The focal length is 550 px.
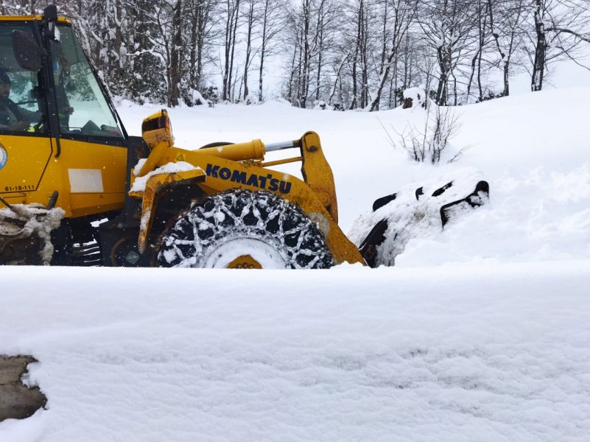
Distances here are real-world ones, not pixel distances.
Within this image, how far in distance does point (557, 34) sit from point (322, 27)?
1478 cm

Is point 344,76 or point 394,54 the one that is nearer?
point 394,54

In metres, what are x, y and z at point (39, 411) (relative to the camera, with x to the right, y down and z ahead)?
(-0.90, 0.67, 1.93)

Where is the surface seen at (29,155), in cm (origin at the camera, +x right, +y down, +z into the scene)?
(-195, -48, 407)

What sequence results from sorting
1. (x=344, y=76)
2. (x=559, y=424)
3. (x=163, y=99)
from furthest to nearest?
(x=344, y=76)
(x=163, y=99)
(x=559, y=424)

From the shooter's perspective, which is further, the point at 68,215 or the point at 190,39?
the point at 190,39

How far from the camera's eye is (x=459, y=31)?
86.9ft

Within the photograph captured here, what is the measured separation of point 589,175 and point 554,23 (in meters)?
21.9

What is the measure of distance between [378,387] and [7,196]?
3.27 m

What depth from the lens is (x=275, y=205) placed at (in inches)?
148

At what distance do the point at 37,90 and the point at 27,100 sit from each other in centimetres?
10

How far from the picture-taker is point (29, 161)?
408 centimetres

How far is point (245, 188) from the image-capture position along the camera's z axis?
4.11 m

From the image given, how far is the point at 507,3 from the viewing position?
24066mm

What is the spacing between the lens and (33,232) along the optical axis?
396 centimetres

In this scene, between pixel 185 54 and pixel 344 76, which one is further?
pixel 344 76

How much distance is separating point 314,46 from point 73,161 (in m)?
32.8

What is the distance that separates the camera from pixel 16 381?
1946mm

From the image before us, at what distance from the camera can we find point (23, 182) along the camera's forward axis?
4069mm

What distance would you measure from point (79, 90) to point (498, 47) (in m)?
24.5

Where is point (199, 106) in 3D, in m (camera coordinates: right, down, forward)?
(-3.85, -4.60, 22.24)

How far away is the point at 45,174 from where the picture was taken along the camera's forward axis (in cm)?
412

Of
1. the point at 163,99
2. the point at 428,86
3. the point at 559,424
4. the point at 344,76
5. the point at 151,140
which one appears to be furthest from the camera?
the point at 344,76
